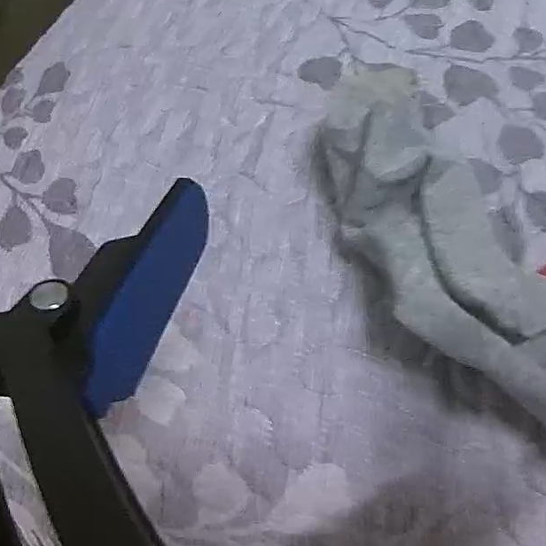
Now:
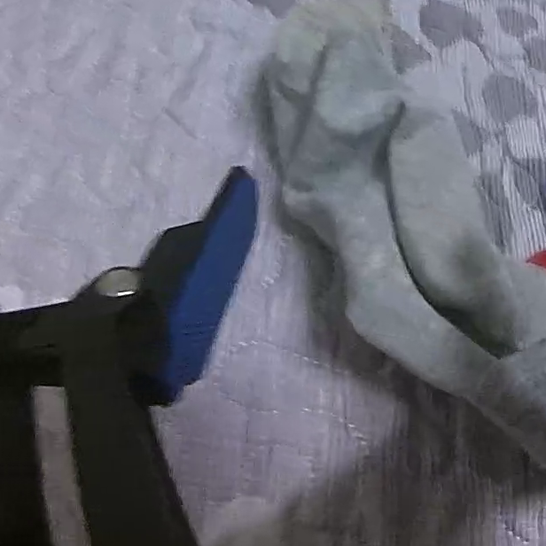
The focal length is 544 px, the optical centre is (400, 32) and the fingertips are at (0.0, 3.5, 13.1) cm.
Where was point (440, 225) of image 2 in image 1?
[462, 245]
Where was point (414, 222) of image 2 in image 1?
[442, 244]
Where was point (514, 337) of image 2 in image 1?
[523, 327]
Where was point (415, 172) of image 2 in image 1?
[440, 206]
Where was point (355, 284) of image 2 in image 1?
[399, 292]
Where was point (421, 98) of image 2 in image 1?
[443, 150]
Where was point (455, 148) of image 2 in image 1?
[471, 187]
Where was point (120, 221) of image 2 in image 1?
[210, 259]
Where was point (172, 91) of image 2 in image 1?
[245, 156]
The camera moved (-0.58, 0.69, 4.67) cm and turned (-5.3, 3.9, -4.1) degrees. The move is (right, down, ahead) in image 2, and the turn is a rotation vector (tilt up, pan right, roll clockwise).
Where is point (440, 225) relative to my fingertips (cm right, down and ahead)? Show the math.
In image 1: (462, 245)
Lens distortion: too large to triangulate
Depth ≈ 13.0 cm
Right of the camera ≈ 1.0 cm
Down from the camera ≈ 4.8 cm
From the fingertips = (right, down, depth) − fingertips = (1.0, 4.8, 13.0) − (0.0, 3.5, 13.1) = (1.0, 1.3, -0.1) cm
Would closing now pinch that exact spot? maybe
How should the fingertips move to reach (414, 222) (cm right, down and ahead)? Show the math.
In image 1: (442, 244)
Lens distortion: too large to triangulate
Depth ≈ 12.9 cm
Right of the camera ≈ 0.3 cm
Down from the camera ≈ 4.7 cm
From the fingertips = (right, down, depth) − fingertips = (0.3, 4.7, 12.9) − (0.0, 3.5, 13.1) = (0.3, 1.2, -0.2) cm
Would closing now pinch that exact spot? maybe
